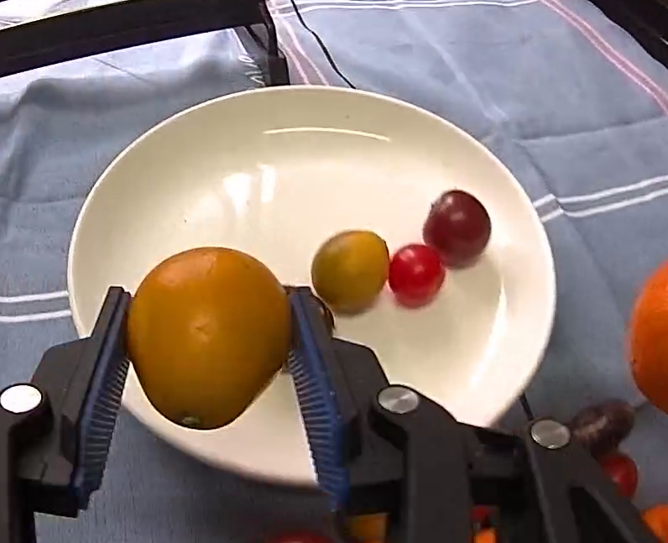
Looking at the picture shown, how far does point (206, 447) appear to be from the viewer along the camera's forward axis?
0.19 metres

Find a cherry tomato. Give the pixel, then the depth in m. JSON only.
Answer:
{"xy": [417, 274], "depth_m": 0.258}

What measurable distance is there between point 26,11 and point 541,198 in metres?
0.54

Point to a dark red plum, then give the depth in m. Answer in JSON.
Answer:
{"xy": [457, 228], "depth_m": 0.270}

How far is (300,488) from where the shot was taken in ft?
0.70

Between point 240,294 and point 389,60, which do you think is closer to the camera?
point 240,294

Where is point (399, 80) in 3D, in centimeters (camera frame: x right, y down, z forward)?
(6.0, -15.7, 41.3)

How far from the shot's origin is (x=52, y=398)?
0.252 ft

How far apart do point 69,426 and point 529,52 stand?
1.699 ft

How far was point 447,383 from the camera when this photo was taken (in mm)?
247

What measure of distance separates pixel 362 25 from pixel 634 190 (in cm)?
29.9

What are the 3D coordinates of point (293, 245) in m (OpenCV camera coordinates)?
(-0.023, -0.015, 0.290)

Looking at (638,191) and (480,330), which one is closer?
(480,330)

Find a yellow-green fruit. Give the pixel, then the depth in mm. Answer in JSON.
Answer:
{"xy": [350, 270], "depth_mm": 247}

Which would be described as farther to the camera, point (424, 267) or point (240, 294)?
point (424, 267)

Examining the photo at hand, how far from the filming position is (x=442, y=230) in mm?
272

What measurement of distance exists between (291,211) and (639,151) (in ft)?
1.02

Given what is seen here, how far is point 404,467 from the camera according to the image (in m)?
0.07

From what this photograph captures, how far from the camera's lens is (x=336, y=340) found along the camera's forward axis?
10.5 cm

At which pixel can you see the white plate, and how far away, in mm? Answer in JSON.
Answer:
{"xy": [467, 144], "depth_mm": 316}

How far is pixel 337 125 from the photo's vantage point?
338 mm
